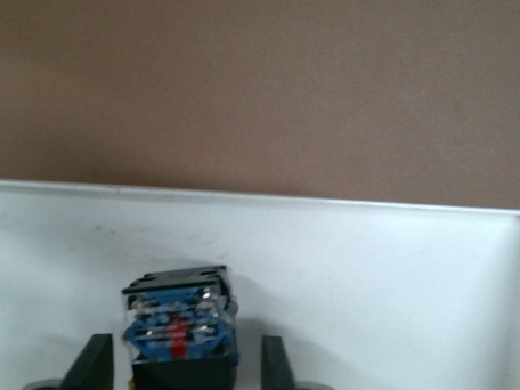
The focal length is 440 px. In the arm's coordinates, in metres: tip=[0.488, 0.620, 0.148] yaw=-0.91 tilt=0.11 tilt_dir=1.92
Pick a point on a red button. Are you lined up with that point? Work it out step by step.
Red button: at (179, 359)
Going straight down, the gripper lands at: (189, 357)
Offset right in the image ≈ -0.002 m
Offset up in the image ≈ 0.003 m
Image right, in the arm's axes = (cos(yaw), sin(yaw)) = (cos(-0.91), sin(-0.91)) = (0.614, -0.790)
Image up, in the arm's axes = (-sin(yaw), cos(yaw)) = (0.790, 0.614)
Move = offset right × image right + offset up × image up = -0.002 × (0.614, -0.790) + 0.003 × (0.790, 0.614) = (0.001, 0.003) m
Goal = tip + move = (0.488, 0.620) + (0.001, 0.003) = (0.489, 0.623) m
Length of the move = √(0.001² + 0.003²) = 0.003 m
Lined up (within 0.02 m)? 0.003 < 0.02, so yes
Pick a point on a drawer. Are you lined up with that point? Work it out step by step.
Drawer: at (21, 252)
Going straight down, the gripper lands at: (189, 357)
Offset right in the image ≈ -0.093 m
Offset up in the image ≈ 0.028 m
Image right, in the arm's axes = (cos(yaw), sin(yaw)) = (cos(-0.91), sin(-0.91)) = (0.614, -0.790)
Image up, in the arm's axes = (-sin(yaw), cos(yaw)) = (0.790, 0.614)
Move = offset right × image right + offset up × image up = -0.093 × (0.614, -0.790) + 0.028 × (0.790, 0.614) = (-0.035, 0.091) m
Goal = tip + move = (0.488, 0.620) + (-0.035, 0.091) = (0.453, 0.711) m
Length of the move = √((-0.035)² + 0.091²) = 0.097 m
Lined up (within 0.02 m)? 0.097 ≥ 0.02, so no
